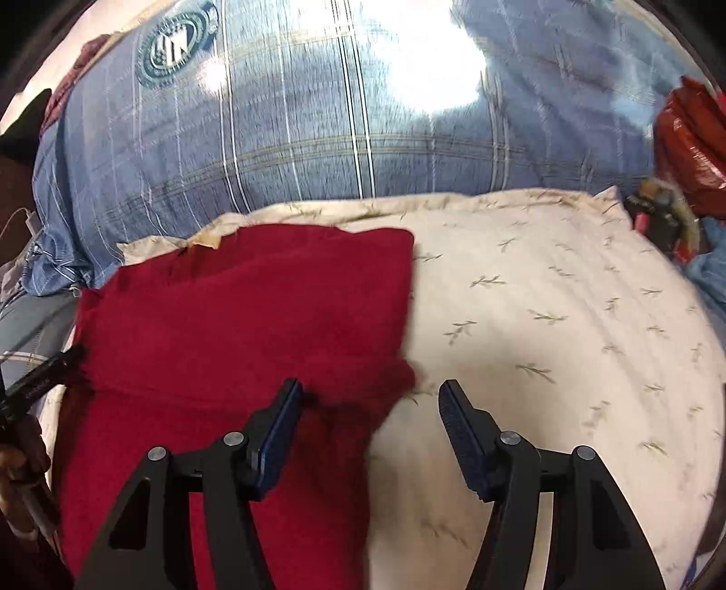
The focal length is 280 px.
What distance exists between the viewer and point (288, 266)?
0.196m

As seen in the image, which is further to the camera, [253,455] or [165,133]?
[165,133]

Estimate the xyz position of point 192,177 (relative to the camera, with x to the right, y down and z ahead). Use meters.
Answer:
(-0.225, -0.170, 0.283)

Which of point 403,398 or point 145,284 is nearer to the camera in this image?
point 403,398

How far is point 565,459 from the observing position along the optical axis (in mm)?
62

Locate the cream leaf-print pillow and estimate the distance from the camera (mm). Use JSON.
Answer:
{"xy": [567, 341], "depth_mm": 144}

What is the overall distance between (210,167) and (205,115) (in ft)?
0.236

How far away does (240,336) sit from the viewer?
0.537 ft

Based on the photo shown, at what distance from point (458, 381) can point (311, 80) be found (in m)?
0.320

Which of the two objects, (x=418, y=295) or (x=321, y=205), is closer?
(x=418, y=295)

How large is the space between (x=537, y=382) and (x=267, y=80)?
0.375 m

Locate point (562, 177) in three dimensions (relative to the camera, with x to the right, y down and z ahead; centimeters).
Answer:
(24.6, -16.4, 25.7)

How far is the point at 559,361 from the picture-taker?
0.137 metres

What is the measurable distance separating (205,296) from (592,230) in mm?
383

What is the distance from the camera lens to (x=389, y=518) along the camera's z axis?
0.098 meters

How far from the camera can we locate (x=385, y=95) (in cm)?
23.5

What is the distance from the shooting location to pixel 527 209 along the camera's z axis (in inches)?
9.97

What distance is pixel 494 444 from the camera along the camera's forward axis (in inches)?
2.81
